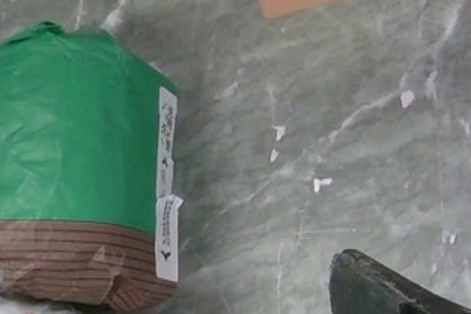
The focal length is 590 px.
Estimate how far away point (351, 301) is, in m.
0.131
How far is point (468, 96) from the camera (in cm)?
34.5
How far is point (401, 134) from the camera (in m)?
0.349
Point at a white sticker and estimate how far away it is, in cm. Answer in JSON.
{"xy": [167, 206], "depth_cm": 31.5}
